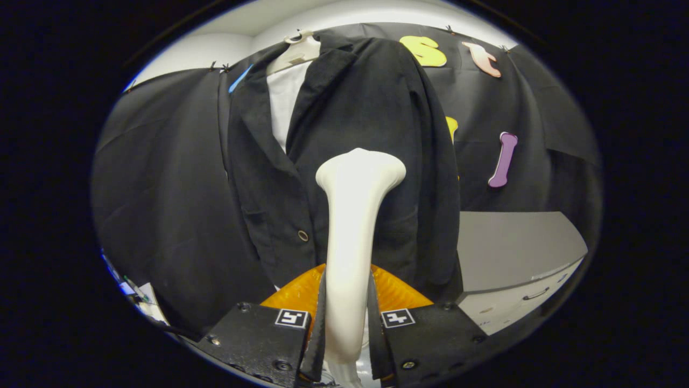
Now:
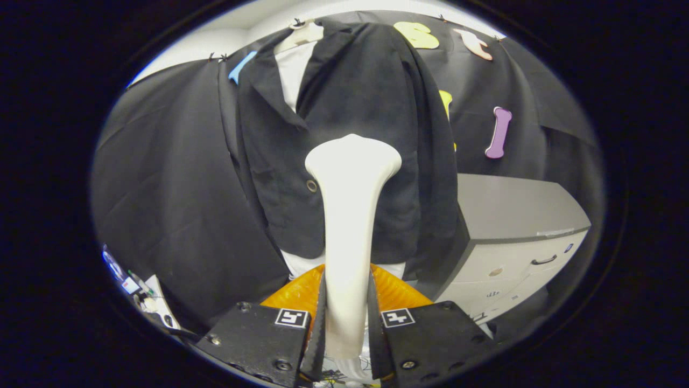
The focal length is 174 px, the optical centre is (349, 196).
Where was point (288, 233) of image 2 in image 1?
[279, 272]
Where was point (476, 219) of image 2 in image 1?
[472, 267]
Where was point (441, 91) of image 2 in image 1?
[447, 118]
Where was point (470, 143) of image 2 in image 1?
[474, 173]
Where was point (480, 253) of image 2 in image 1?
[472, 299]
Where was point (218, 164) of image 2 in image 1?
[214, 183]
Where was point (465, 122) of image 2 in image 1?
[470, 152]
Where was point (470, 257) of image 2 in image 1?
[462, 305]
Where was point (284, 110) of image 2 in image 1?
[272, 151]
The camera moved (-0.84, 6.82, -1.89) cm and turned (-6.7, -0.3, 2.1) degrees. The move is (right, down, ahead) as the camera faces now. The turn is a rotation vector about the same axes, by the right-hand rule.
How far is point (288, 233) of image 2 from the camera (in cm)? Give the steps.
Same point in image 1: (279, 272)
Lens distortion: too large to triangulate
Depth ~ 37.6 cm
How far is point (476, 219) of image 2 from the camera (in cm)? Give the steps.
Same point in image 1: (472, 267)
Lens distortion: too large to triangulate
Depth ~ 25.4 cm
